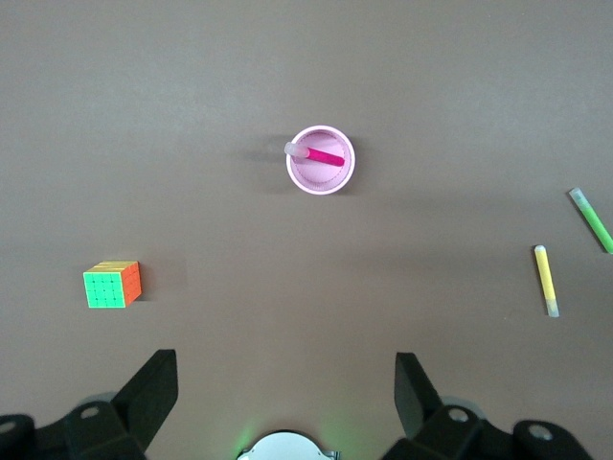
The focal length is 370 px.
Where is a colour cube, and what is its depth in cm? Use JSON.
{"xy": [113, 282], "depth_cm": 57.0}
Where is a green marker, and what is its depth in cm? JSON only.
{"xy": [578, 195], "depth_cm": 58.5}
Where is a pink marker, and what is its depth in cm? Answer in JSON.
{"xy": [297, 150], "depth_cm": 47.9}
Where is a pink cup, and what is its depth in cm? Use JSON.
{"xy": [318, 177], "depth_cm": 58.5}
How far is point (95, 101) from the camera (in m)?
0.565
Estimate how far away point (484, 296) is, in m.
0.632
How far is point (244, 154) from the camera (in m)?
0.582
